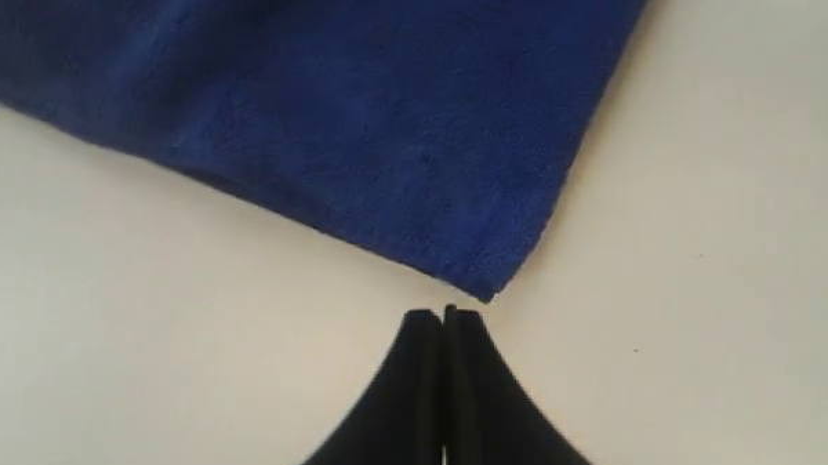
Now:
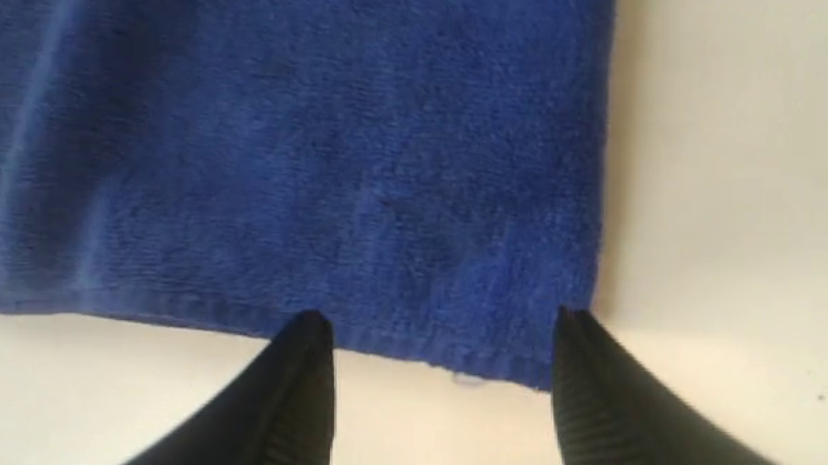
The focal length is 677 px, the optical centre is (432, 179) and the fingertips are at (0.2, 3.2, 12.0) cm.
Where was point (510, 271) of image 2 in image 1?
[488, 225]
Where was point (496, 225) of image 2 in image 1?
[488, 194]
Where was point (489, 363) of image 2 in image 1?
[459, 274]
